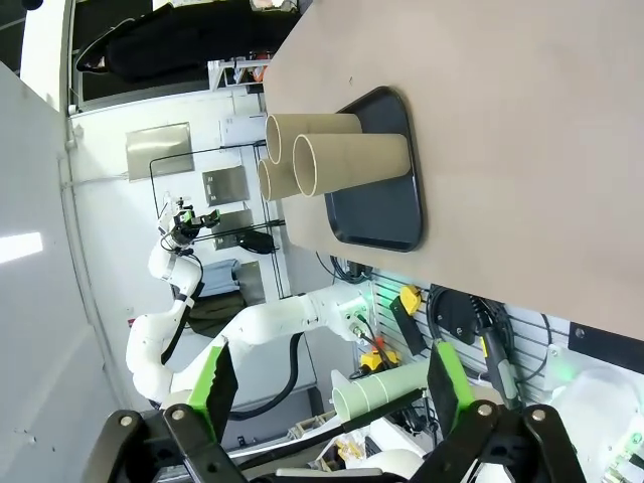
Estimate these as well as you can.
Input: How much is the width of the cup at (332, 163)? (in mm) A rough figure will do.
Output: approximately 72 mm
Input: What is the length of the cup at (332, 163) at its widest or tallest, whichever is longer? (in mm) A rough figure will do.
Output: approximately 171 mm
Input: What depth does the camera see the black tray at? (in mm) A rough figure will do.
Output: approximately 643 mm
